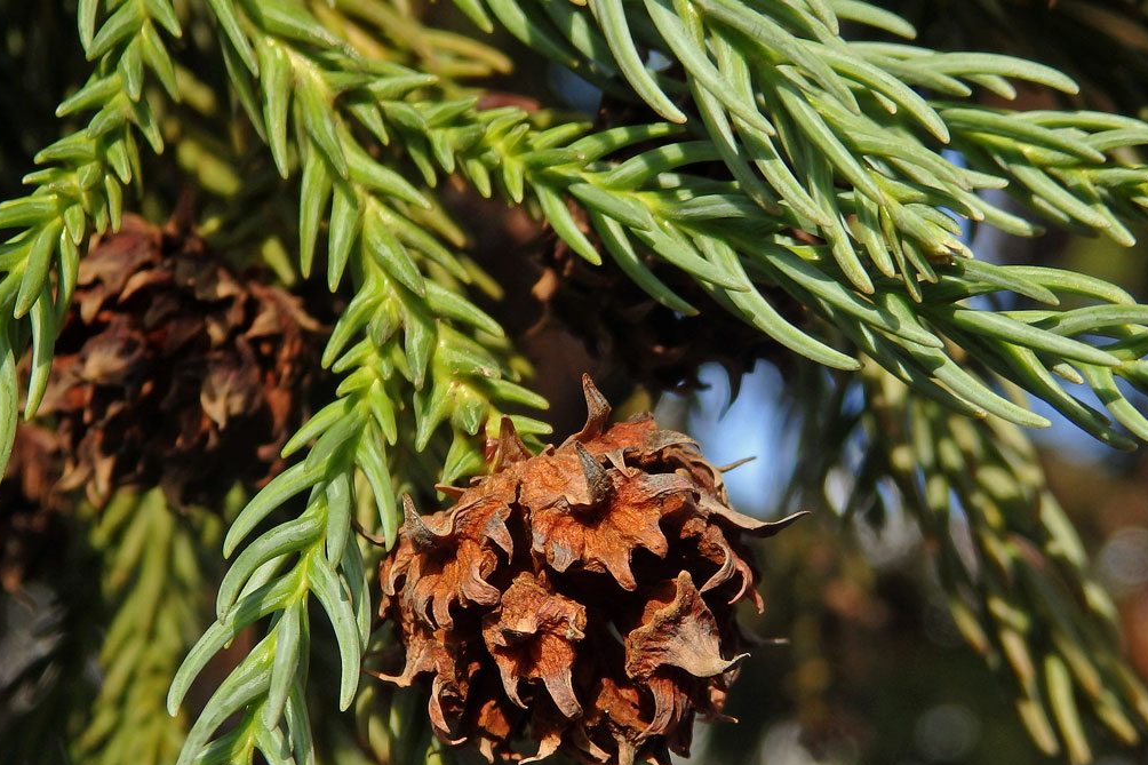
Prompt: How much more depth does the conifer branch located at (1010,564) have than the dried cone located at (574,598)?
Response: 0.035 m

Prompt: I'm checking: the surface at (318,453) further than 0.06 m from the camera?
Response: yes

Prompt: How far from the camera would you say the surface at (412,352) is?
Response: 0.089 m

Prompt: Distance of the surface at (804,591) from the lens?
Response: 0.159 m

